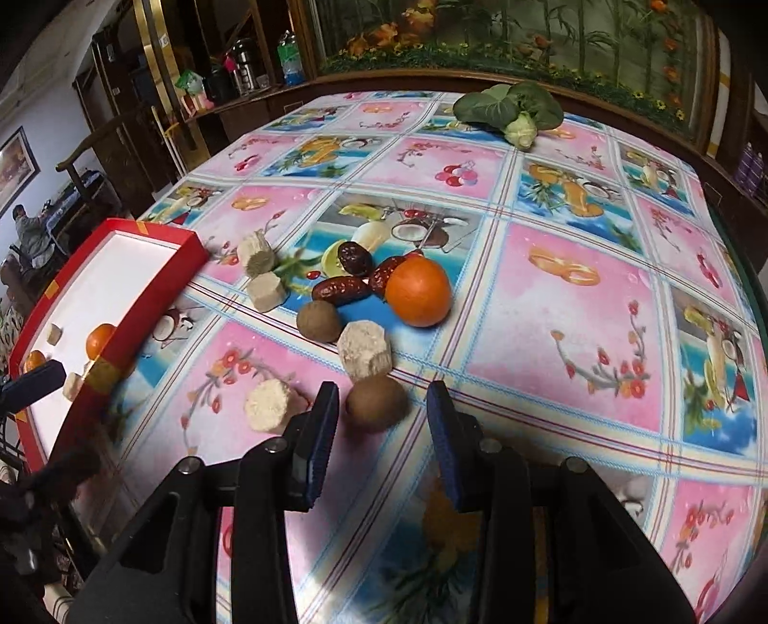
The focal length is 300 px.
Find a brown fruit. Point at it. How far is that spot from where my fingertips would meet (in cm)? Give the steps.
Where the fingertips would meet: pixel (383, 398), depth ≈ 12.9 cm
Brown fruit: pixel (377, 402), depth ≈ 11.4 cm
Forward = object depth - fingertip depth = 11.4 - 12.9 = -1.5 cm
Right of the fingertips ≈ -0.2 cm
Down from the fingertips ≈ -0.3 cm
Total distance = √(forward² + right² + down²) = √((-1.5)² + (-0.2)² + (-0.3)²) = 1.5 cm
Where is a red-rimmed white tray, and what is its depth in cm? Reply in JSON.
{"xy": [129, 271], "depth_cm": 22.2}
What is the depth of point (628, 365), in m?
0.12
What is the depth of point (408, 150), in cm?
29.3
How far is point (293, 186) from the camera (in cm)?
26.9
